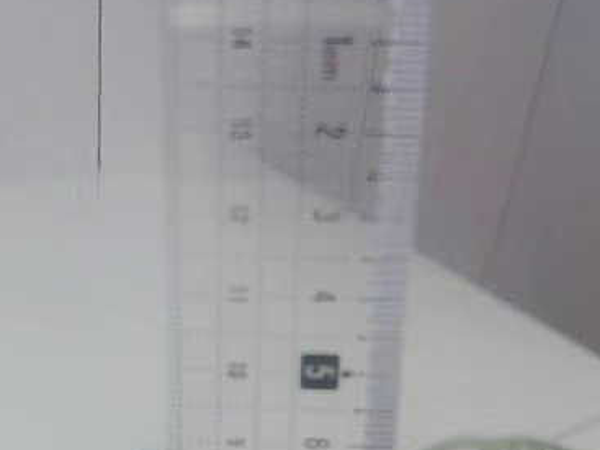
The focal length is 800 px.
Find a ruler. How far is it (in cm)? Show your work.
Pixel: (286, 265)
Edges: (171, 323), (401, 333)
Size in the image = sqrt((401 - 171)^2 + (333 - 323)^2) = 230 px
Actual size: about 3.0 cm
Distance = focal length * actual size / size in the image = 800 * 3.0 / 230 = 10.4 cm
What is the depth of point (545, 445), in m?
0.41
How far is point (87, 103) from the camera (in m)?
0.89
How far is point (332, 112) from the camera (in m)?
0.10
